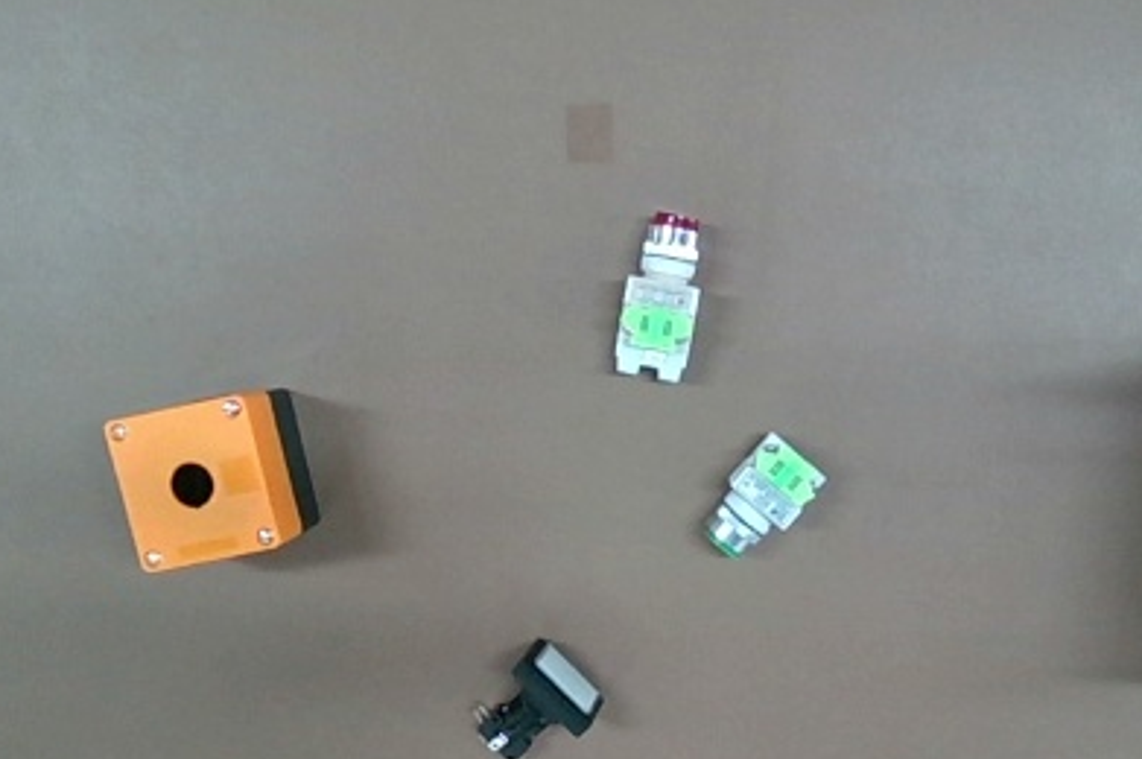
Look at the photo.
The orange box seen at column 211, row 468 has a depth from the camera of 21.6 inches.
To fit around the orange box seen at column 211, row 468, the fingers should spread 3.5 inches.
